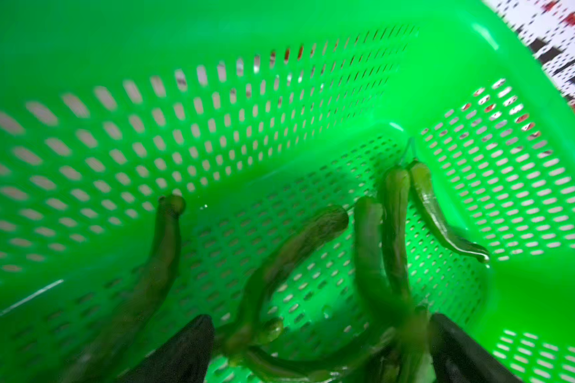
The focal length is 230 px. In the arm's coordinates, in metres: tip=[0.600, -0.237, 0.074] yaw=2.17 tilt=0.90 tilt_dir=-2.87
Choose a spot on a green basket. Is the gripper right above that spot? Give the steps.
Green basket: at (254, 106)
Going straight down, the gripper lands at: (288, 315)
Offset right in the picture: about -0.035 m
Offset up in the picture: about 0.094 m
Picture right, in the arm's axes = (cos(yaw), sin(yaw)) = (cos(2.17), sin(2.17)) = (-0.564, 0.826)
Picture up, in the arm's axes = (-sin(yaw), cos(yaw)) = (-0.826, -0.564)
Move = offset right * picture right + offset up * picture up = -0.035 * (-0.564, 0.826) + 0.094 * (-0.826, -0.564) = (-0.058, -0.082) m
Goal = tip + move = (0.600, -0.237) + (-0.058, -0.082) = (0.542, -0.319) m
Distance to move = sqrt((-0.058)^2 + (-0.082)^2) = 0.100 m
Lined up (within 0.02 m)? 0.100 >= 0.02, so no
